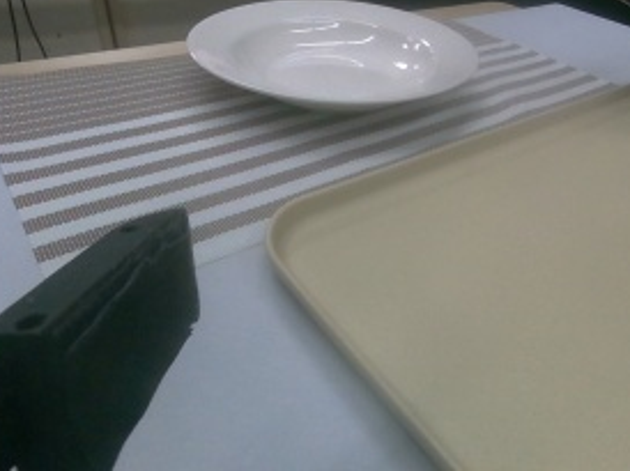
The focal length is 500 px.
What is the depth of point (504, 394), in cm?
18.0
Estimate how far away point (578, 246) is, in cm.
25.2
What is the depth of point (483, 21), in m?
0.578
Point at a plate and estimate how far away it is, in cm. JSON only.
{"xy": [336, 49], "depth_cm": 43.0}
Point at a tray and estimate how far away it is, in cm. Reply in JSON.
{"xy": [585, 242], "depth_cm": 25.6}
